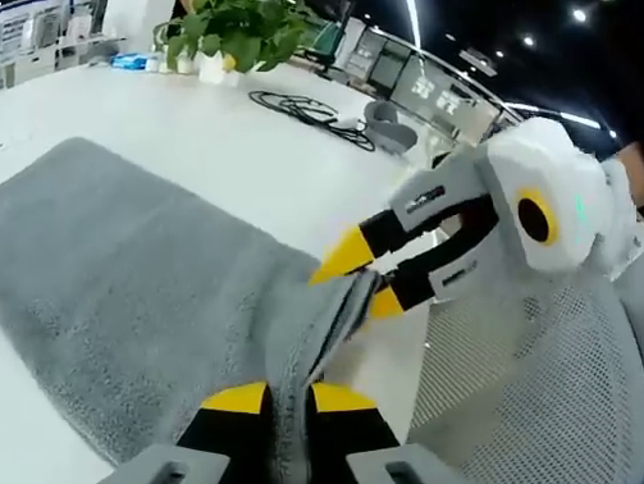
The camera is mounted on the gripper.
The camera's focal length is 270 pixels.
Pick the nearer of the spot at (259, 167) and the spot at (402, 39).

spot at (259, 167)

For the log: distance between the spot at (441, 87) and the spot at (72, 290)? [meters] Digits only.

6.66

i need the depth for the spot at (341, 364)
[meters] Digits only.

0.17

